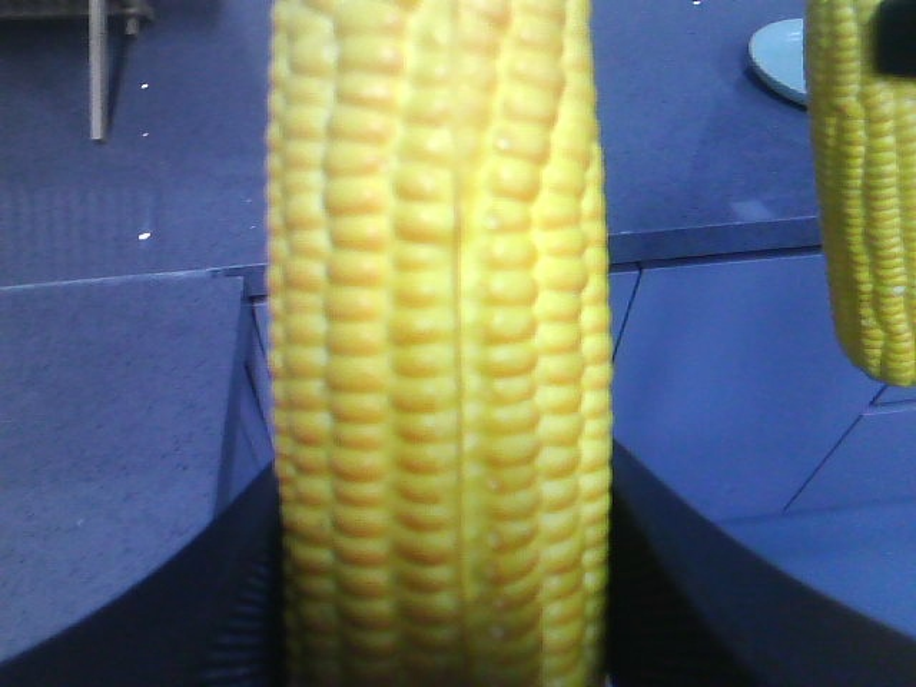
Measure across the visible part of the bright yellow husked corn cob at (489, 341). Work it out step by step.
Physical size ≈ 4.4 cm
Edge pixels: (273, 345), (608, 340)
Apparent size = √((608 - 273)² + (345 - 340)²) = 335 px
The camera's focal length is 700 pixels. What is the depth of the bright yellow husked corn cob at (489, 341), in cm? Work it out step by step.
Distance = focal length · physical size / apparent size = 700 · 4.4 / 335 = 9.2 cm
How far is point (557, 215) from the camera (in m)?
0.090
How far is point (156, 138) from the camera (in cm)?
76.1
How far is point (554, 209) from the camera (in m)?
0.090
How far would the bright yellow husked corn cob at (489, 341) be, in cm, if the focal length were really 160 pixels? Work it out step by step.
Distance = focal length · physical size / apparent size = 160 · 4.4 / 335 = 2.1 cm
